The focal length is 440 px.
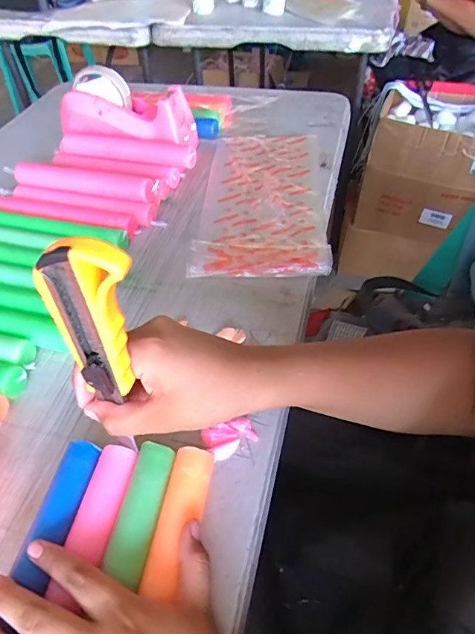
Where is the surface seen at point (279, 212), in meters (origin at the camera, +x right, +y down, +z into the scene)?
(0.052, -0.128, 0.540)

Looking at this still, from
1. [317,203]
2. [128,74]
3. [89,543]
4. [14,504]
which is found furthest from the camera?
[128,74]

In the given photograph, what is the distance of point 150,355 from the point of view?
10.03 inches

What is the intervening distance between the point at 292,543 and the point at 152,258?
0.352 m

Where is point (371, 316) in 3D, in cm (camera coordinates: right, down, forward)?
(22.1, -0.1, 71.7)

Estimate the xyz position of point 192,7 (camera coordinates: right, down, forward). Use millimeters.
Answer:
(-109, -752, 1071)

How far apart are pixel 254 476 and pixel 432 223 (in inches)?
44.37

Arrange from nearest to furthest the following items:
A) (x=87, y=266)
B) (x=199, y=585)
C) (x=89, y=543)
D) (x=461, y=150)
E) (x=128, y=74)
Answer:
(x=87, y=266) → (x=199, y=585) → (x=89, y=543) → (x=461, y=150) → (x=128, y=74)

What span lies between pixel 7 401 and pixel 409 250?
125.5 centimetres

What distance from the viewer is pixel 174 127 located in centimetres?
59.8

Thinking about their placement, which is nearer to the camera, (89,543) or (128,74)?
(89,543)

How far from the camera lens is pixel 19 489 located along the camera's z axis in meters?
0.338

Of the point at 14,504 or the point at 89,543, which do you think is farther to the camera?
the point at 14,504

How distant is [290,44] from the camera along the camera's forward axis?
3.329ft

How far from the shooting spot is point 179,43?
42.87 inches

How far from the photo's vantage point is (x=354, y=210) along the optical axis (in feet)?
4.324

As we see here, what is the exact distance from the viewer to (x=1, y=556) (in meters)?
0.305

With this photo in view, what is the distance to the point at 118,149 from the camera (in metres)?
0.604

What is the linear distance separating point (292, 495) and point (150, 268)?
0.302 meters

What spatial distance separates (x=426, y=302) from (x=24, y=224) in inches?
25.60

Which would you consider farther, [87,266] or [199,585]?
[199,585]

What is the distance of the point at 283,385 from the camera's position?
285 mm

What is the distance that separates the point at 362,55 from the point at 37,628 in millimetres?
1203
